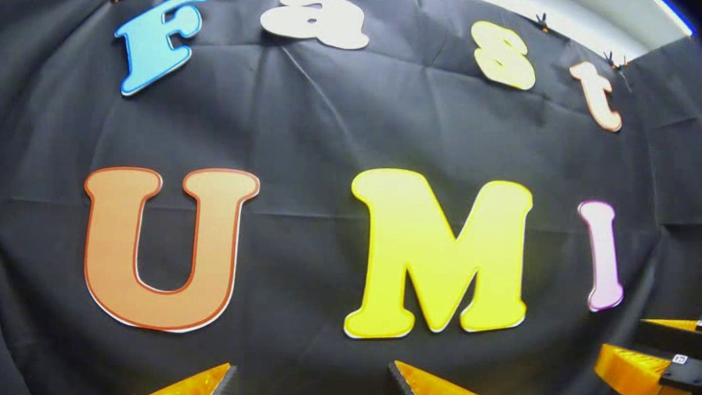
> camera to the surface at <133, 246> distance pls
~43.3 centimetres
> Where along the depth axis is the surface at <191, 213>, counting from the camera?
~46.6 centimetres
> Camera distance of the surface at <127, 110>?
~50.1 centimetres
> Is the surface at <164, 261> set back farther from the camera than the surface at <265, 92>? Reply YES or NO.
NO
